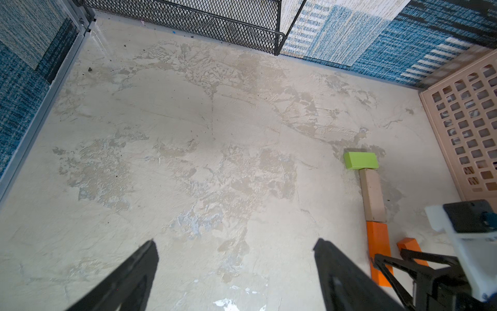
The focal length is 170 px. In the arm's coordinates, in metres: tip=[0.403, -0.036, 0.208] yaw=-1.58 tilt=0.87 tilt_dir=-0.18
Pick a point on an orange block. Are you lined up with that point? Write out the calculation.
Orange block: pixel (378, 247)
Spot straight below the gripper: (220, 235)
Gap right in the picture ≈ 0.263 m
Gap up in the picture ≈ -0.021 m
Picture right, in the arm's axes = (cos(yaw), sin(yaw)) = (cos(-1.58), sin(-1.58)) = (-0.009, -1.000)
Picture up, in the arm's axes = (-sin(yaw), cos(yaw)) = (1.000, -0.009)
Move = gap right × picture right + gap up × picture up = 0.263 × (-0.009, -1.000) + (-0.021) × (1.000, -0.009) = (-0.023, -0.263) m
Target = tip + move = (0.403, -0.036) + (-0.023, -0.263) = (0.380, -0.299) m
Length of the move = √((-0.023)² + (-0.263)²) = 0.264 m
Lined up (within 0.02 m)? 0.264 ≥ 0.02, so no
